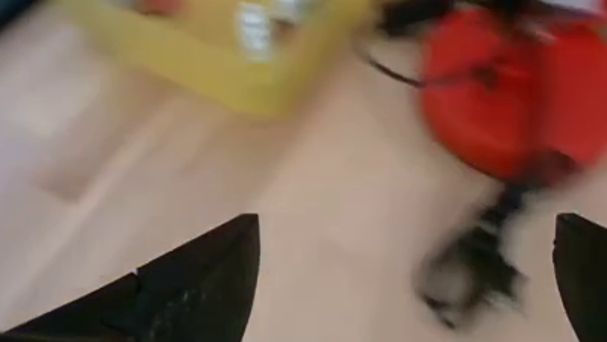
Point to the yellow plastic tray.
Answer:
(236, 12)

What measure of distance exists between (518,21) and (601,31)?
0.480ft

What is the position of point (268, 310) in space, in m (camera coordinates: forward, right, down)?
(0.274, -0.018, 0.077)

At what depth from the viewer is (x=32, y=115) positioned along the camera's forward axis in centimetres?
34.4

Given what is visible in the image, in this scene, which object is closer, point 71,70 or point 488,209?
point 488,209

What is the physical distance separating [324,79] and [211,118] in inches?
3.39

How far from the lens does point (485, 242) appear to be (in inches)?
10.96

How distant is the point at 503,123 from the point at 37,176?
0.974ft

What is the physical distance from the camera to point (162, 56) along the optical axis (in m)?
0.325

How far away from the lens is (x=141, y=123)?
0.342 meters

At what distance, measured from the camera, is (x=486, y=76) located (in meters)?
0.317

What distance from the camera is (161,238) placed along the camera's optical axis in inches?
11.69

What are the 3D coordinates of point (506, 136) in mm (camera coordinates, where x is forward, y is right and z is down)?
(299, 128, -21)

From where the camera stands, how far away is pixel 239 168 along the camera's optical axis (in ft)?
1.054

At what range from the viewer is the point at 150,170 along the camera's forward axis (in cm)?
32.3

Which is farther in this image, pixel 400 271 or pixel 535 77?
pixel 535 77

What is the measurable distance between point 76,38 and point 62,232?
160 mm
